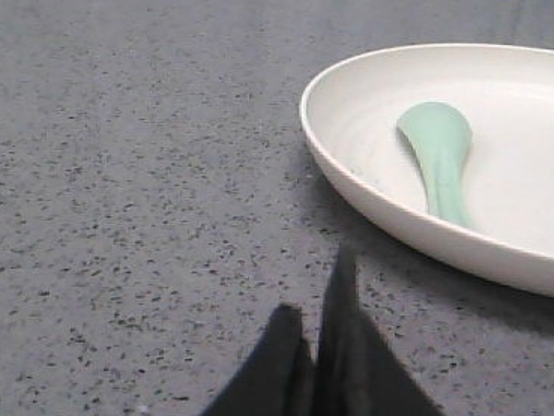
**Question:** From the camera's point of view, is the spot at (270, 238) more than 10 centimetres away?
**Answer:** yes

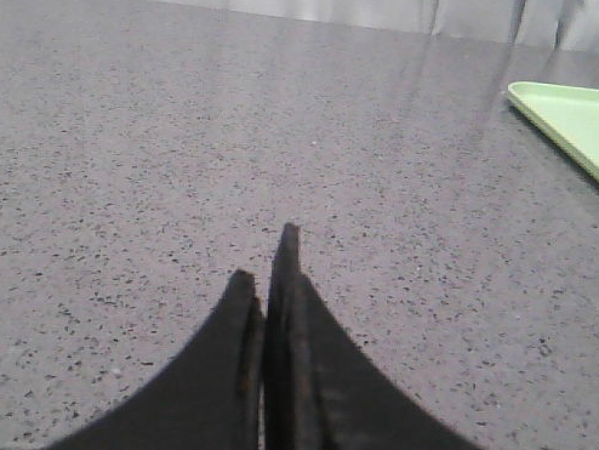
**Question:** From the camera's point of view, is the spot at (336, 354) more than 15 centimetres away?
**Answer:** no

